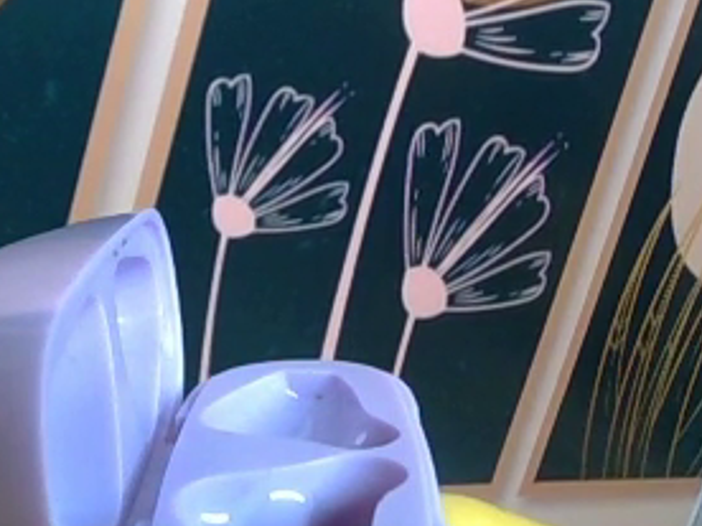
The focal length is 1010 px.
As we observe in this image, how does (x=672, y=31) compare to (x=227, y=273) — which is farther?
(x=672, y=31)

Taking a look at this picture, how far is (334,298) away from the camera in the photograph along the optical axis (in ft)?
1.939

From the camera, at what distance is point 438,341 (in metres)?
0.651

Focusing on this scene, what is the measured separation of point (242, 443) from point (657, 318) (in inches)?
28.67

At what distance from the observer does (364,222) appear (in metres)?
0.585

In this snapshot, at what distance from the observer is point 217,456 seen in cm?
7.6

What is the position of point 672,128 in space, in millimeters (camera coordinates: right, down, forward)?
(222, -94, 705)

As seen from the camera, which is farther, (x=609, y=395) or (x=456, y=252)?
(x=609, y=395)

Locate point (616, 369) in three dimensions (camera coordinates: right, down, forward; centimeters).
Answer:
(19.4, 7.7, 76.2)

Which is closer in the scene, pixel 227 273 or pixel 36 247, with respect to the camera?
pixel 36 247

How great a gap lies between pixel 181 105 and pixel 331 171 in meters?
0.101

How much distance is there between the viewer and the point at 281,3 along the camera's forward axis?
0.505m

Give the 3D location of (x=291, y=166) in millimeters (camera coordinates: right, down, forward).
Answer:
(-33, -53, 543)

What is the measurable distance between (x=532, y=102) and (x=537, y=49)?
3.4 centimetres

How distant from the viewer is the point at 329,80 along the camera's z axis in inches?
21.18

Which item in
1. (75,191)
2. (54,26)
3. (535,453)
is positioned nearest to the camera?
(54,26)

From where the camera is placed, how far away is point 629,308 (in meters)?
0.747

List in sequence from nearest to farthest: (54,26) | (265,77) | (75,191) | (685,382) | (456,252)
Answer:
(54,26) → (75,191) → (265,77) → (456,252) → (685,382)

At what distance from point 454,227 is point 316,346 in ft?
0.371

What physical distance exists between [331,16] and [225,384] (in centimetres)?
45.5

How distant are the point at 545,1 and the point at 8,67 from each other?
32.3 centimetres

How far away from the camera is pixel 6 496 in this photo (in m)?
0.060

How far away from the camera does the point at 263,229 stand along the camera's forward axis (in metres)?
0.547
